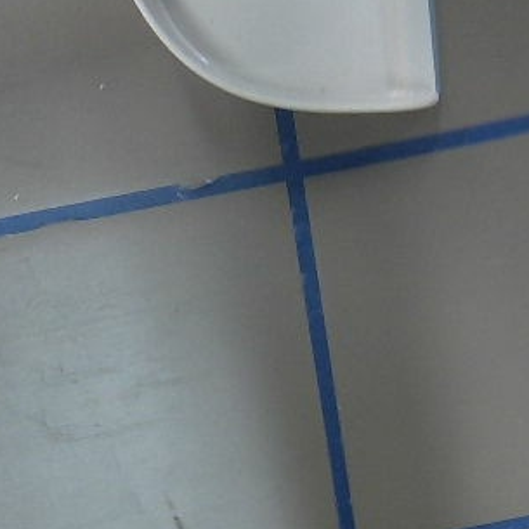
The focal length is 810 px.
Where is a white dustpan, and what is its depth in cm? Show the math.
Location: (300, 30)
Edges: (155, 32), (432, 32)
Apparent size = 432 - 155 = 277 px
Actual size: about 14.8 cm
Distance = focal length * actual size / apparent size = 810 * 14.8 / 277 = 43.3 cm
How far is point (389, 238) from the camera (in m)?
0.463
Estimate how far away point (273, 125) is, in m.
0.445
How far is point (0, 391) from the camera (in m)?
0.469
